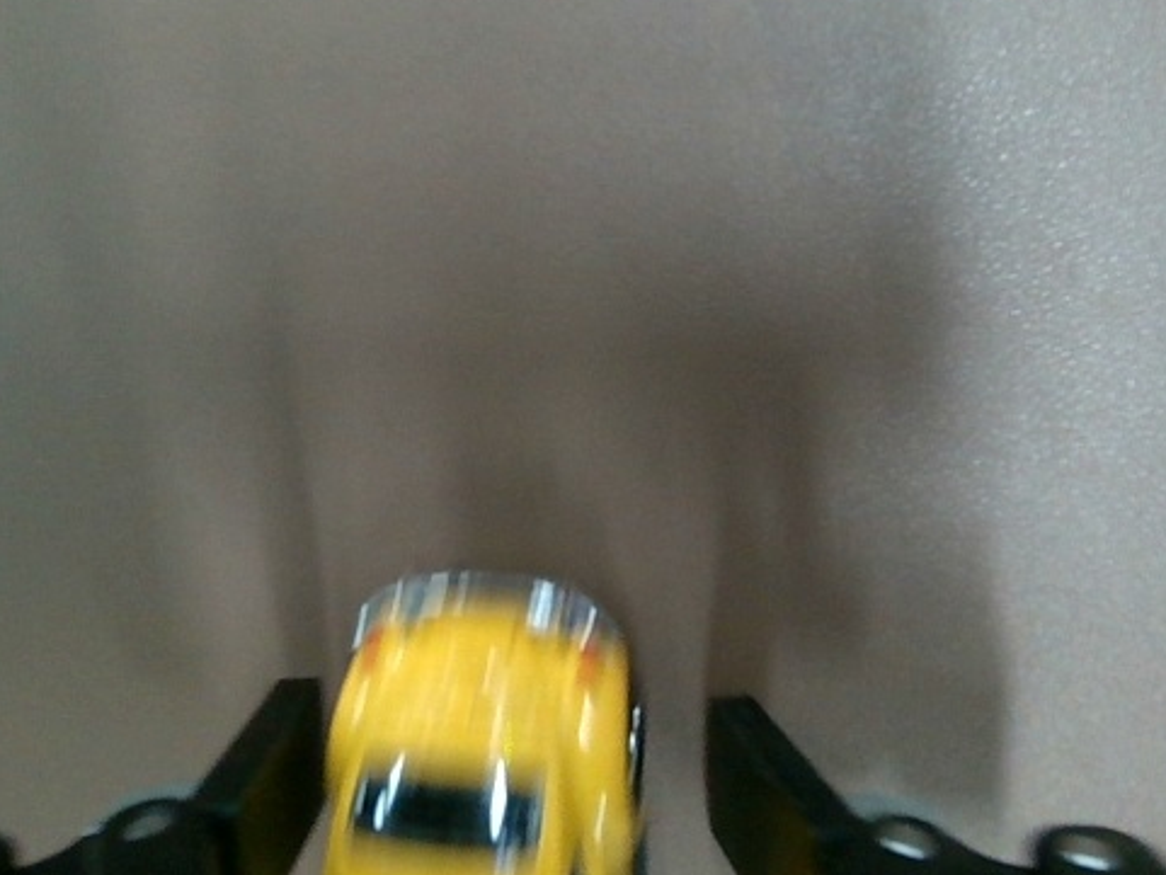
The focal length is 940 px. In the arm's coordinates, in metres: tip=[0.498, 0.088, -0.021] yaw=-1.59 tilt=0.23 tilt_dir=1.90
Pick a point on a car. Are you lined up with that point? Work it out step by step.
Car: at (483, 752)
Going straight down, the gripper lands at: (523, 717)
Error right in the picture ≈ 0.007 m, after correcting for the viewing angle (in raw pixels, the point is left of the landing spot)
Error up in the picture ≈ 0.018 m, after correcting for the viewing angle (in raw pixels, the point is below the landing spot)
Picture right, in the arm's axes = (cos(yaw), sin(yaw)) = (cos(-1.59), sin(-1.59)) = (-0.019, -1.000)
Picture up, in the arm's axes = (-sin(yaw), cos(yaw)) = (1.000, -0.019)
Move = error right × picture right + error up × picture up = 0.007 × (-0.019, -1.000) + 0.018 × (1.000, -0.019) = (0.018, -0.007) m
Target = tip + move = (0.498, 0.088) + (0.018, -0.007) = (0.516, 0.081) m
Distance to move = √(0.018² + (-0.007)²) = 0.019 m
Lined up (within 0.02 m)? 0.019 < 0.02, so yes
